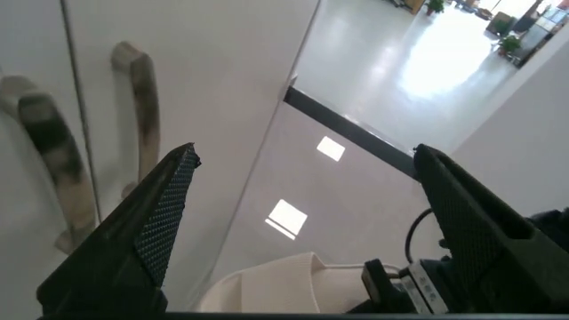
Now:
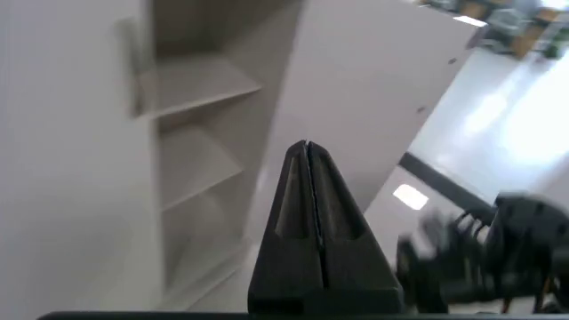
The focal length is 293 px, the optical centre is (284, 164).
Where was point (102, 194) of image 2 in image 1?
out of view
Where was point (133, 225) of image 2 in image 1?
out of view
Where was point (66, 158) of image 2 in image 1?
out of view
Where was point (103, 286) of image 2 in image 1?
out of view
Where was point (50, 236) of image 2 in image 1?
out of view
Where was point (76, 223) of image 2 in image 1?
out of view
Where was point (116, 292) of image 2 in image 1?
out of view
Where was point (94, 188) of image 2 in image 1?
out of view
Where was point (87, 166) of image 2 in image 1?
out of view
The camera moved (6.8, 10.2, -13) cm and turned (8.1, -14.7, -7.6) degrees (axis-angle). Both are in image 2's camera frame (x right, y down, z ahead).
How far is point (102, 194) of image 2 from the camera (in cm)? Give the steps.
Match in image 1: out of view, so can't triangulate
Depth by eye ≈ 28.7 cm
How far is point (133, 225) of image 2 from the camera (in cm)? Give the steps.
Match in image 1: out of view, so can't triangulate
Depth by eye ≈ 34.5 cm
